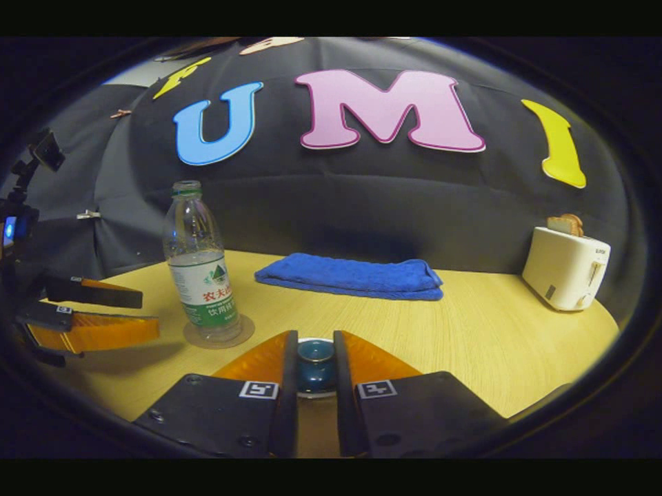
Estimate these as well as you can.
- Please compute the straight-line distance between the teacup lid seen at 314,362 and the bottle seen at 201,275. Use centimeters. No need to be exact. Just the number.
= 14
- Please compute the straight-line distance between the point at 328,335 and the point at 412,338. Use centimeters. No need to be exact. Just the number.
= 10
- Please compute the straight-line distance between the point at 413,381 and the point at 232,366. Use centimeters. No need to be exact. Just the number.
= 9
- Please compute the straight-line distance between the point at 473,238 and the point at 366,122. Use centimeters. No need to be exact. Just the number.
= 36
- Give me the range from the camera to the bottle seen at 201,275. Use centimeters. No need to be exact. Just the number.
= 17
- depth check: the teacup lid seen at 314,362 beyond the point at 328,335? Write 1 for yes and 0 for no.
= 0
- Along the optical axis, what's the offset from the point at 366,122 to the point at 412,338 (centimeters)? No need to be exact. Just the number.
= -13
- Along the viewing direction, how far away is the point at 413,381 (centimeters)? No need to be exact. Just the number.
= 6
